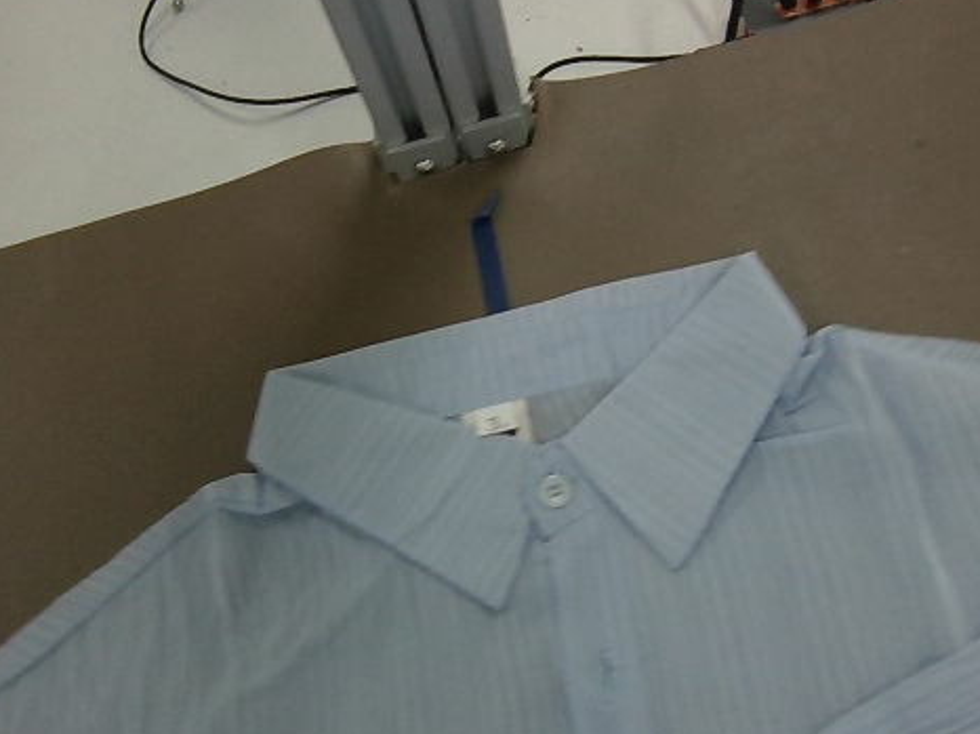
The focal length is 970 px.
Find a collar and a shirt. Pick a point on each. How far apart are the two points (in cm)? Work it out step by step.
Collar: pixel (695, 345), depth ≈ 38.1 cm
Shirt: pixel (419, 640), depth ≈ 35.1 cm
Offset across the image ≈ 14.9 cm
Depth offset = 38.1 - 35.1 = 3.0 cm
Distance = √(offset across the image² + depth offset²) = √(14.9² + 3.0²) = 15.2 cm
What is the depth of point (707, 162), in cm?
41.7
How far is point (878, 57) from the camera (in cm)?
42.5
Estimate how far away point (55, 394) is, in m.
0.42
